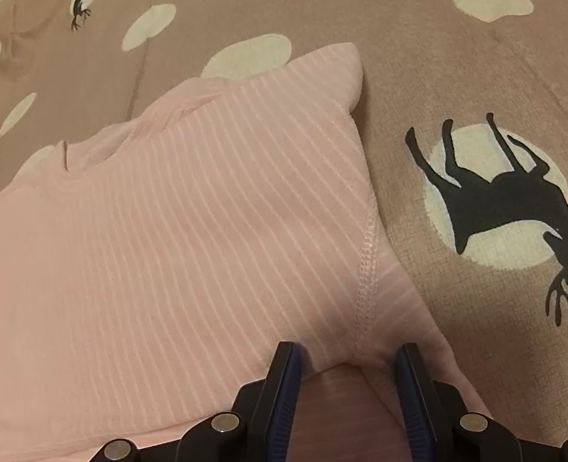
Of the point at column 255, row 375 and the point at column 482, row 36, the more remote from the camera is the point at column 482, row 36.
Of the point at column 119, row 70 and the point at column 338, row 386, the more remote from the camera is the point at column 119, row 70.
Of the point at column 473, row 103 and the point at column 105, row 366, the more remote from the camera is the point at column 473, row 103.
The estimated depth of the point at column 531, row 130 from the camera is 14 centimetres.
Measured in 3D, the distance from the point at column 531, row 130 to the point at column 255, row 375 is 16 centimetres.
Straight-line distance, the point at column 338, row 386 to the point at column 119, row 70: 32 centimetres.
